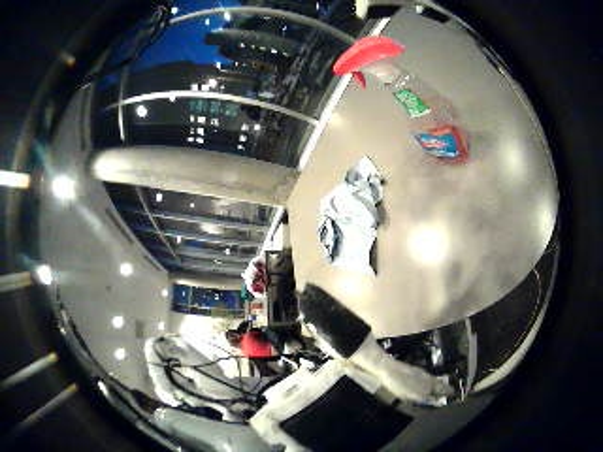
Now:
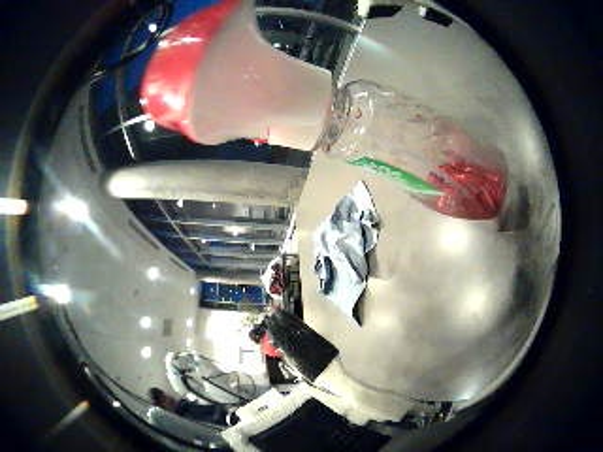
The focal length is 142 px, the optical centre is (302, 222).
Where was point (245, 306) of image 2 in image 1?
[219, 311]
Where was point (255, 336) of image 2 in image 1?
[236, 337]
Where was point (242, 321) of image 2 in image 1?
[216, 327]
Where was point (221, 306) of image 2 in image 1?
[194, 310]
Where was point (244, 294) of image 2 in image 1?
[216, 300]
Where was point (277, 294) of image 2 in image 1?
[260, 292]
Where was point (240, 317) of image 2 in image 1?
[214, 323]
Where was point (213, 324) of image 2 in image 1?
[186, 330]
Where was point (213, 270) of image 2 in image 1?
[187, 272]
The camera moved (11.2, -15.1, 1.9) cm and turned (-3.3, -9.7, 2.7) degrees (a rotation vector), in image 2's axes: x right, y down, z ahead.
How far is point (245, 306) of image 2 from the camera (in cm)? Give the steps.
Match in image 1: (219, 311)
Lens distortion: too large to triangulate
Depth ≈ 526.4 cm
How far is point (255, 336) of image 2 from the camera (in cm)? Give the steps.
Match in image 1: (236, 337)
Lens distortion: too large to triangulate
Depth ≈ 182.3 cm
